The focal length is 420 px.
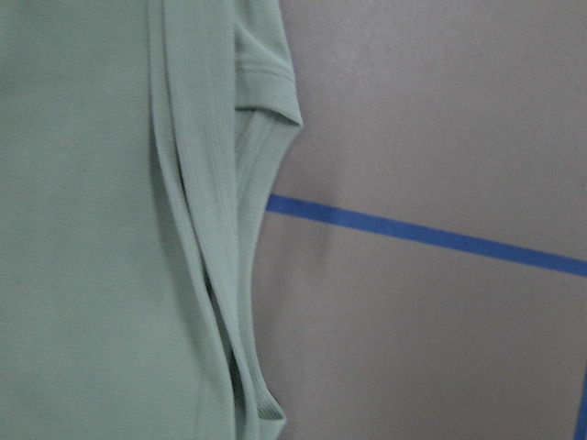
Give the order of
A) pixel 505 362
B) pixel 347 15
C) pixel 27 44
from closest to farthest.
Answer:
1. pixel 27 44
2. pixel 347 15
3. pixel 505 362

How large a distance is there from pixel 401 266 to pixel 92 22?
0.207 metres

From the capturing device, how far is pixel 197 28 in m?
0.216

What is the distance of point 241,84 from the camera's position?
0.222 meters

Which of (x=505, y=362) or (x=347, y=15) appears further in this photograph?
(x=505, y=362)

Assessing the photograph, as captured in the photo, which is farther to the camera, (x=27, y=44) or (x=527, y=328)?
(x=527, y=328)

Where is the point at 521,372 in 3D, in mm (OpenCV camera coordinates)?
(141, 96, 264)

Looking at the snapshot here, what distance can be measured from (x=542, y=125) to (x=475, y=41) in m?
0.067

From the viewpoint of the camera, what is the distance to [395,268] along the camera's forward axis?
9.67 inches

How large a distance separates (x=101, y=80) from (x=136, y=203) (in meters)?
0.063

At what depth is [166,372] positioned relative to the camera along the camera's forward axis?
0.710 feet

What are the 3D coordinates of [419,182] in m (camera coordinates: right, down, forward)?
(0.073, -0.021, 0.248)

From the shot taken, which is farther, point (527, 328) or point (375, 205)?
point (527, 328)

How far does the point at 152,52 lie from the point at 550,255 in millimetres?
262

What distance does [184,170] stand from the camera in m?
0.212

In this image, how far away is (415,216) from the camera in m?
0.248

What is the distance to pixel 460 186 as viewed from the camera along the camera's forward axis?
25.4 centimetres

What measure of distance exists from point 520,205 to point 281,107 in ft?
0.523

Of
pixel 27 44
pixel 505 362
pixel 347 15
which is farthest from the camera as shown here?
pixel 505 362

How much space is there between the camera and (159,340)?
0.215 m

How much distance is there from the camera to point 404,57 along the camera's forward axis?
245mm

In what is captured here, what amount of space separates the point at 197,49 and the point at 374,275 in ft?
0.506

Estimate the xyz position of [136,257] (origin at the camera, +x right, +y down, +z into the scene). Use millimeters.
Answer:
(-80, 19, 213)
